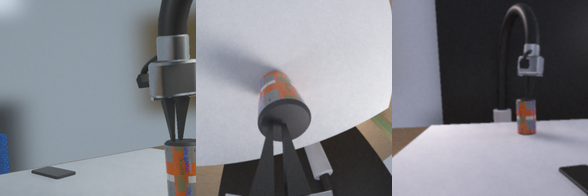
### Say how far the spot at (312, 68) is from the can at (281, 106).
~14.7 cm

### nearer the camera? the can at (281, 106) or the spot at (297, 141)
the can at (281, 106)

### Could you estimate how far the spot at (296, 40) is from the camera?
~21.3 cm

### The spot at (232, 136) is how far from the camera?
~28.0 cm

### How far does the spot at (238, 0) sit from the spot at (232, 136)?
~31.4 cm

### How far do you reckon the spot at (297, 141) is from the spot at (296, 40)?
~26.5 cm

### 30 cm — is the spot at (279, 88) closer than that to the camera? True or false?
true

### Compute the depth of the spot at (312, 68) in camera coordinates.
~24.6 cm

